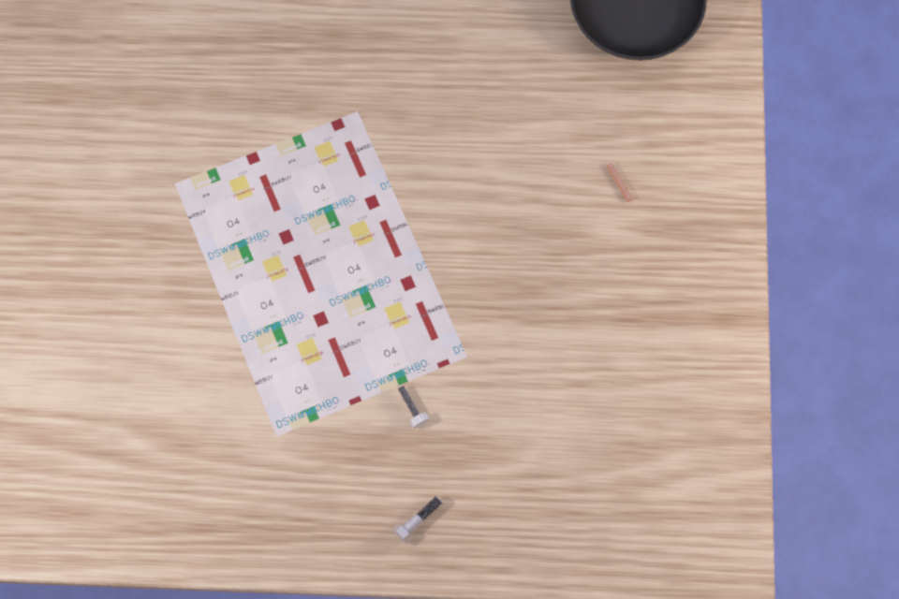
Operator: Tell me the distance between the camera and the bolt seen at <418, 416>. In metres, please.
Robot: About 1.48 m from the camera.
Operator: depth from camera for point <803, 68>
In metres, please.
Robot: Close to 2.47 m.
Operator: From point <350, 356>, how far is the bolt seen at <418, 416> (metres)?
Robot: My estimate is 0.10 m.
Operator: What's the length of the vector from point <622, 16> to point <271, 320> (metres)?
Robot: I'd say 0.51 m.
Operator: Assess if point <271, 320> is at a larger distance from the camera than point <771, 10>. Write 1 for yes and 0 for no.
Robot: 0
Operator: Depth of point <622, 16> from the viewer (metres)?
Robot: Roughly 1.62 m.
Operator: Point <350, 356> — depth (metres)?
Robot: Point <350, 356> sits about 1.52 m away.
